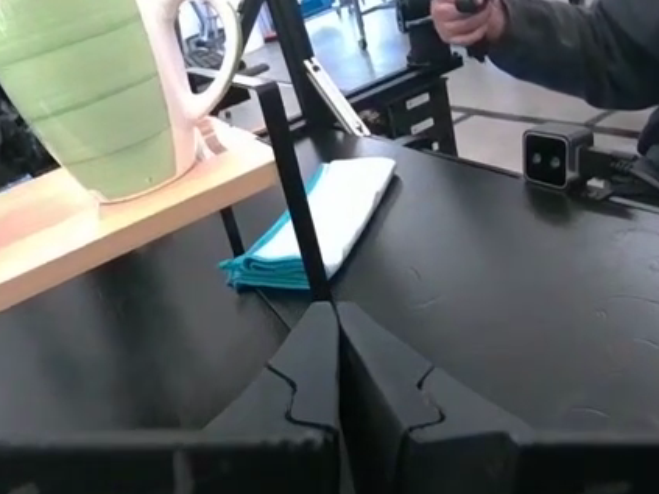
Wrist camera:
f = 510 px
The gripper should point straight at the green mug located at [72, 25]. How far must it move in each in-plane direction? Use m. Tell me briefly.

Approximately 0.100 m left and 0.069 m up.

can u tell if the handle located at [200, 103] is left or right of gripper
Tell me briefly.

Left for the handle located at [200, 103].

vertical distance from gripper axis to the handle located at [200, 103] (tool frame)? Use m. Tell me briefly.

About 0.033 m up.

Estimate the distance between the camera and the handle located at [200, 103]. Use m. Tell me briefly.

0.262 m.

Is the gripper going to be short of the green mug located at [72, 25] even after moving 0.2 m in the direction it points? Yes or no?

no

